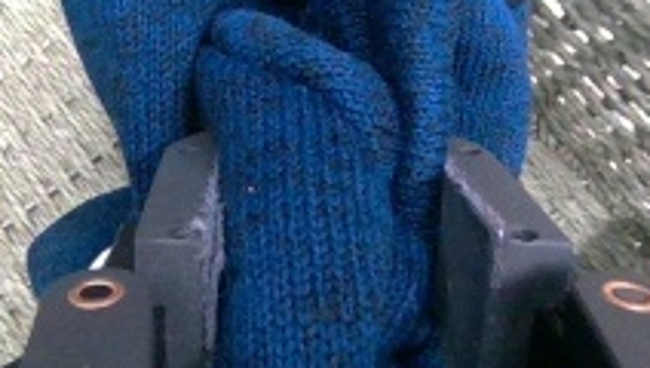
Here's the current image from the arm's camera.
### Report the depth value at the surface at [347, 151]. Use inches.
Maybe 3.5 in.

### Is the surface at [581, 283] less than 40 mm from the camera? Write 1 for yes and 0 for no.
0

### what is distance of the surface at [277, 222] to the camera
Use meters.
The depth is 0.085 m.

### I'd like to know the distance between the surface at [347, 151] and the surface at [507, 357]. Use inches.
About 1.2 in apart.

